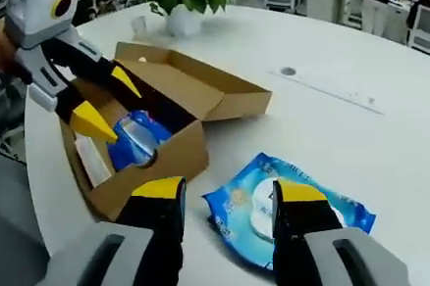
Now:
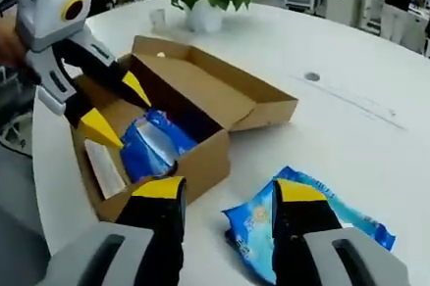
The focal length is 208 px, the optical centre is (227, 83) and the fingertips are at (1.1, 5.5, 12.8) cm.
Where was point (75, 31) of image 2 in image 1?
[62, 30]
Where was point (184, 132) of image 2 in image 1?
[164, 127]
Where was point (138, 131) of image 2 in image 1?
[124, 129]
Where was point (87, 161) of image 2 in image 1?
[78, 157]
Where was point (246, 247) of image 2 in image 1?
[227, 228]
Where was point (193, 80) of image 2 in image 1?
[174, 82]
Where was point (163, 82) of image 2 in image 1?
[146, 84]
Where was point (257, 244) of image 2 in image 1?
[237, 225]
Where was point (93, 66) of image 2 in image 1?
[82, 63]
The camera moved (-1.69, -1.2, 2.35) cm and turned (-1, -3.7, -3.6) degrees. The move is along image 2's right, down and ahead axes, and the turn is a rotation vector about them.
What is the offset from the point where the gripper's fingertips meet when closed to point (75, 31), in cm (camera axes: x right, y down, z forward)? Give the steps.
Same point in image 1: (62, 30)
Lens distortion: too large to triangulate
Estimated depth: about 17.4 cm
Right of the camera: about -16.3 cm
Down from the camera: about -5.5 cm
From the fingertips = (right, down, depth) - fingertips = (-16.3, -5.5, 17.4) - (1.1, 5.5, 12.8) = (-17.4, -11.0, 4.6) cm
Between the fingers? no
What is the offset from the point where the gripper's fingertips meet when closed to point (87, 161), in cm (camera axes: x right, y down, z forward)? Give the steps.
Same point in image 1: (78, 157)
Lens distortion: large, but it mostly cancels out here
Without the rotation = (78, 157) rotated by (1, 3.7, 3.6) degrees = (94, 141)
Parallax in y = 141 - 161 = -20 px
Pixels from centre = 141 - 83 = 58 px
Depth = (focal length * move down - pixels from centre * move ahead) / parallax = (208 * (-1.2) - 58 * 2.35) / (-20) = (-249.6 - 136.3) / (-20) = -385.9 / (-20) = 19.3 cm
Right of the camera: about -16.5 cm
Down from the camera: about 9.3 cm
From the fingertips = (right, down, depth) - fingertips = (-16.5, 9.3, 19.3) - (1.1, 5.5, 12.8) = (-17.6, 3.8, 6.5) cm
Between the fingers? no
